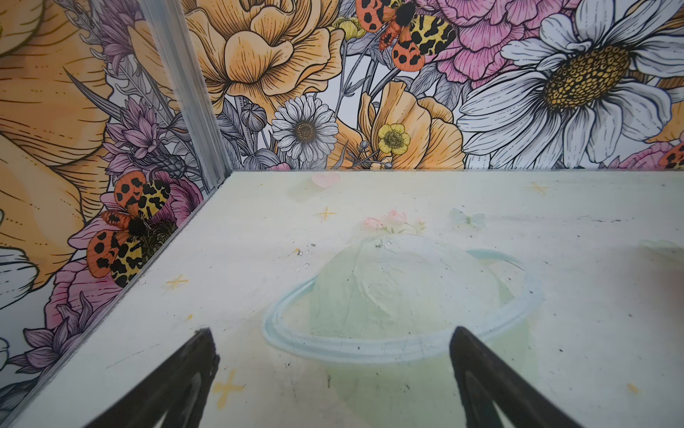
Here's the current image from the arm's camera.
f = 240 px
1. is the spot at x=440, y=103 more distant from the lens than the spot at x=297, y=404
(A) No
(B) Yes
(B)
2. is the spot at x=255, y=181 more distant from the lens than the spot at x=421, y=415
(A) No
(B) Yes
(B)
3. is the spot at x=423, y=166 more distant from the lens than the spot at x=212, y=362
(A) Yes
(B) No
(A)
